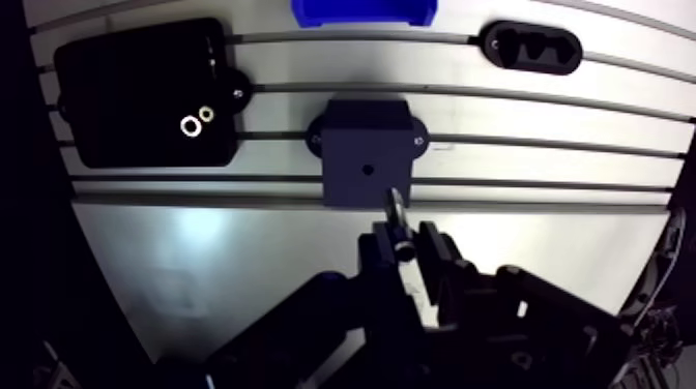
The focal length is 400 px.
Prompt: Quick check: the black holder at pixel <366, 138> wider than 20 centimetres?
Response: no

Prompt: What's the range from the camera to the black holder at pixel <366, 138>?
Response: about 31.1 centimetres

